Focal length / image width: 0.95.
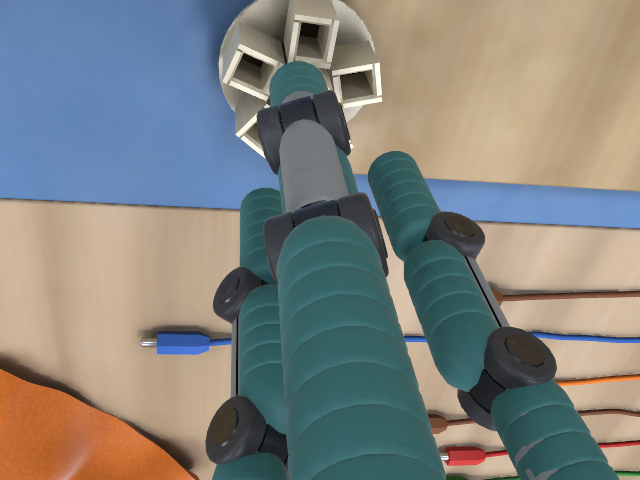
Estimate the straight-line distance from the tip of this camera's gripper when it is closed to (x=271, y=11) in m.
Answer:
0.085

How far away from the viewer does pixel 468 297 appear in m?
0.136

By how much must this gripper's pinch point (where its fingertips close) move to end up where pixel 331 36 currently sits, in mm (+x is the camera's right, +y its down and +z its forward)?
(3, -53, 35)

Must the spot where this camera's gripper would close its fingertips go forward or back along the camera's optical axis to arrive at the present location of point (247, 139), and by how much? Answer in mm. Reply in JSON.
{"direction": "forward", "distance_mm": 56}

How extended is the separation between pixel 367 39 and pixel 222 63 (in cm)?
5.7

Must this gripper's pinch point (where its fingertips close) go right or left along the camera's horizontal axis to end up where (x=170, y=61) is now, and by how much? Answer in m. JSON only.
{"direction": "left", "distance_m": 0.061}

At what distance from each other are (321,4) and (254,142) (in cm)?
5.5

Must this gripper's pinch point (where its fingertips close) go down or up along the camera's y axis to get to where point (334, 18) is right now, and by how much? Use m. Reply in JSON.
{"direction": "up", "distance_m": 0.059}

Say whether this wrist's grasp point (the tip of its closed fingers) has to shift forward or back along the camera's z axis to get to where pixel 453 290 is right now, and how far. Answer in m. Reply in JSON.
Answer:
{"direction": "back", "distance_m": 0.037}

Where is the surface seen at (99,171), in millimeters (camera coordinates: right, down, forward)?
(-98, -31, 272)

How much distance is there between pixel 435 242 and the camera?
0.152 m

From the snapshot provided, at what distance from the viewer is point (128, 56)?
242 mm

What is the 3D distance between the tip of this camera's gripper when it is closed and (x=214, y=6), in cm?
10.2

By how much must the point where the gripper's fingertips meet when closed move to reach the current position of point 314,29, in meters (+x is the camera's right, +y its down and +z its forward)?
(-0.003, -0.062, 0.055)

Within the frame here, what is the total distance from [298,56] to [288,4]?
0.078ft

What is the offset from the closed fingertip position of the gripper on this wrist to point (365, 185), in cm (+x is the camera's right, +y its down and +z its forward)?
(2.1, -0.9, 11.8)

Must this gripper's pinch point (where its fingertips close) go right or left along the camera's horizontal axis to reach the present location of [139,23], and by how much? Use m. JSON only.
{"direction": "left", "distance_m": 0.070}

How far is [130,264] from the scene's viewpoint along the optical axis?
1.006 ft

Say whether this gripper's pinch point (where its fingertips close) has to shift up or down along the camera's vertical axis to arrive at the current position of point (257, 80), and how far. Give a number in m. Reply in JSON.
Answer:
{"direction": "up", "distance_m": 0.042}

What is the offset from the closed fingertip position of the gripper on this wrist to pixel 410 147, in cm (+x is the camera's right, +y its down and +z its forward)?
(3.9, -2.4, 9.6)
